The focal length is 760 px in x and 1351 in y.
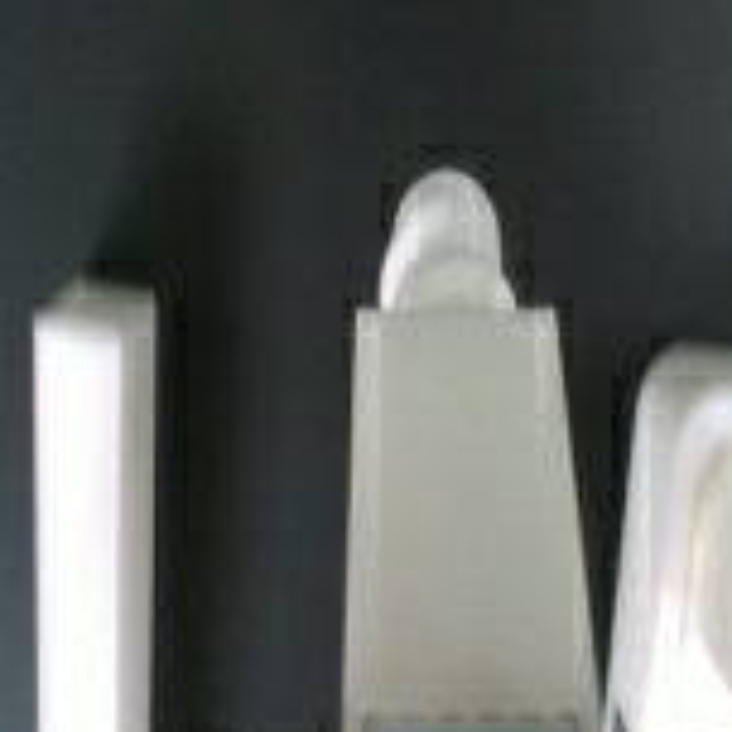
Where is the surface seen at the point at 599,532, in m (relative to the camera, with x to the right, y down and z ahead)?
(0.071, 0.028, 0.225)

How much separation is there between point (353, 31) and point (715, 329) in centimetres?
11.5

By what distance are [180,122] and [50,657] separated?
0.277 feet

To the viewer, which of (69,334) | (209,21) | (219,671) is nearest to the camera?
(69,334)

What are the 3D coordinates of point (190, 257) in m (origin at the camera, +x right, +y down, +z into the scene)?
(-0.049, -0.017, 0.217)

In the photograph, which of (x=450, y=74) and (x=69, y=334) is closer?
(x=69, y=334)

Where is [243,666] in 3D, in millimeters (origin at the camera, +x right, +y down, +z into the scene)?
(-37, 51, 232)

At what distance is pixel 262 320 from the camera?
219 mm

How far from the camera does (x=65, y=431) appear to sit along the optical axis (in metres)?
0.190

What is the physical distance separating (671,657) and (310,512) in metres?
0.104

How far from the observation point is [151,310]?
0.214 m

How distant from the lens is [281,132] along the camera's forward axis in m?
0.212

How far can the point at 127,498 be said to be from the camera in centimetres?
19.7

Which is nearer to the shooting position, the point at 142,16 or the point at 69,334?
the point at 69,334

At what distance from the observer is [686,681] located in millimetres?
197

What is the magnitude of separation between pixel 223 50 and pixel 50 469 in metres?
0.075

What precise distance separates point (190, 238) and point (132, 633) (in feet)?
0.204

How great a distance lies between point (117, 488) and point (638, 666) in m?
0.140

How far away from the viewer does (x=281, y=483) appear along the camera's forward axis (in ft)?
0.737

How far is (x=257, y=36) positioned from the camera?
20.9 centimetres

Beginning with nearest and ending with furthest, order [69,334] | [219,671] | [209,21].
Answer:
1. [69,334]
2. [209,21]
3. [219,671]

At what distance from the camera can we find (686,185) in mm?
212

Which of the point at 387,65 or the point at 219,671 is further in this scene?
the point at 219,671
